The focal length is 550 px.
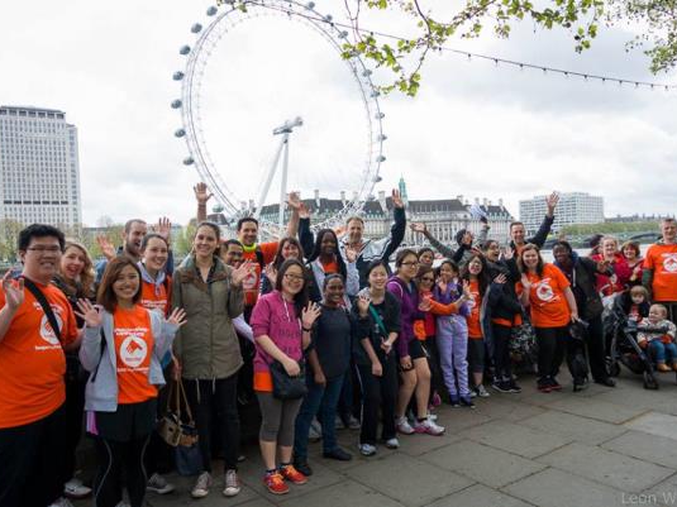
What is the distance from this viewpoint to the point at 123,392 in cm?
317

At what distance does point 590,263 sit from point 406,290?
8.41ft

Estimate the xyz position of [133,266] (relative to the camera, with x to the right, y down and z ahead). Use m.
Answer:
(-1.25, 0.08, 3.33)

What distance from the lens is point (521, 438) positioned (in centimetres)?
448

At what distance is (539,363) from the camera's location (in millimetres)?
5938

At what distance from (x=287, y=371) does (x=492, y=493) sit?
1.54 metres

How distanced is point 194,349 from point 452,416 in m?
2.64

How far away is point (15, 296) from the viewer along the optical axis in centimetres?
270

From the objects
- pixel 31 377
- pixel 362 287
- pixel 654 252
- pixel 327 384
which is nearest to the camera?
pixel 31 377

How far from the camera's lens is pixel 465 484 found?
11.9 ft

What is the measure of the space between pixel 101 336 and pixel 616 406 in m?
4.67

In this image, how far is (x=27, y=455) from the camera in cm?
288

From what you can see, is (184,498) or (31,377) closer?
(31,377)

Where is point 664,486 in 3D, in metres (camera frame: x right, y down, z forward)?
(2.09, 1.49, 3.48)

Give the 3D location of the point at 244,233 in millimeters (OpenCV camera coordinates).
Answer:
(-860, -186, 5029)

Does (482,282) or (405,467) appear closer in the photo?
(405,467)

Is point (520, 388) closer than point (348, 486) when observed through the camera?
No

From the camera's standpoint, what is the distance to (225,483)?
3.70 metres

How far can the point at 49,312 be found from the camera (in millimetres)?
3038

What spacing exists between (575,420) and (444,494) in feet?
6.60

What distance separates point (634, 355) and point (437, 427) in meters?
2.92

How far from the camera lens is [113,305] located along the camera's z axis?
3.27 metres

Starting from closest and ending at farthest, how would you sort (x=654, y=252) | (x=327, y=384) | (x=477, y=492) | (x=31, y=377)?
1. (x=31, y=377)
2. (x=477, y=492)
3. (x=327, y=384)
4. (x=654, y=252)
